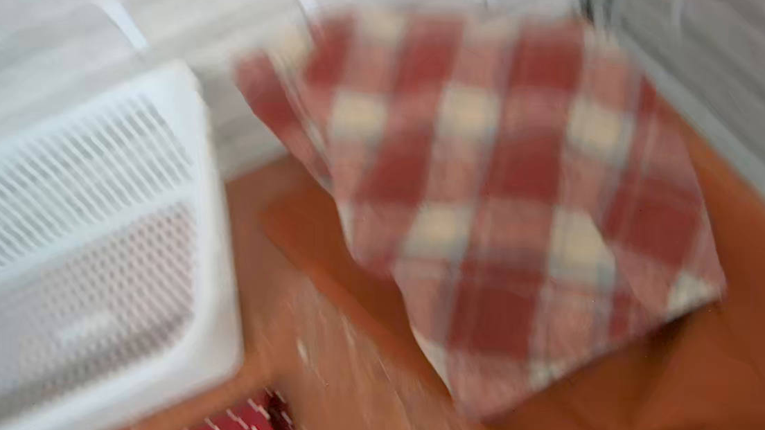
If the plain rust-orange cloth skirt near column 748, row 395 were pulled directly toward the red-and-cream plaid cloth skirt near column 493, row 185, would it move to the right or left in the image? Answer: left
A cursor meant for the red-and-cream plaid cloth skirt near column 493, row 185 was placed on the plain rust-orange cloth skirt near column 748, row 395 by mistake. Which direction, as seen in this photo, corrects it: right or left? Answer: left
